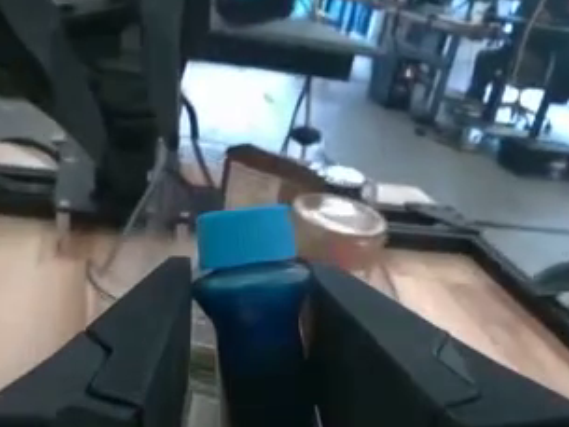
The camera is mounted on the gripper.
Operator: Report the longest visible dimension of the blue cap at (249,241).
Robot: In the real world, the longest dimension of the blue cap at (249,241) is about 0.017 m.
